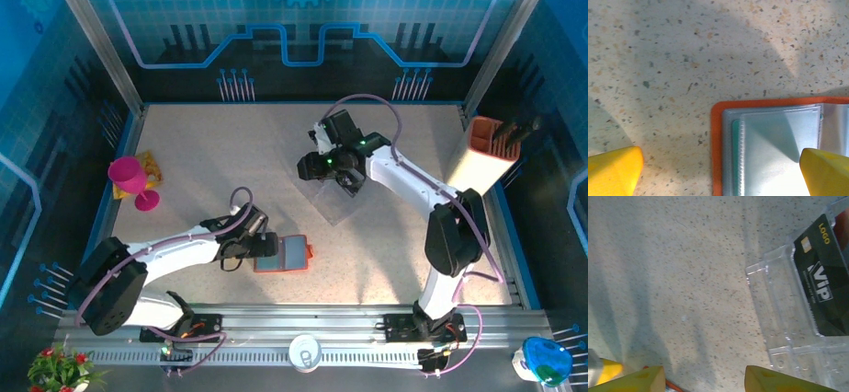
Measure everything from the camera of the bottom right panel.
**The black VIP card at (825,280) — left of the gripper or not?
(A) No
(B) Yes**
(A)

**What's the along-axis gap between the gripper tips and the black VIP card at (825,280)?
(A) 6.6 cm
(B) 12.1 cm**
(A)

